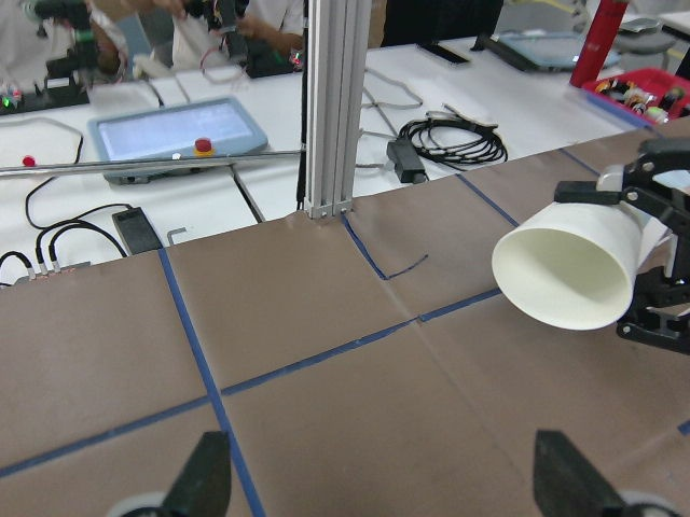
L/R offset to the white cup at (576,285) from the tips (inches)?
7.7 in right

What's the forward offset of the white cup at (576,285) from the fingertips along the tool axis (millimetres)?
306 mm

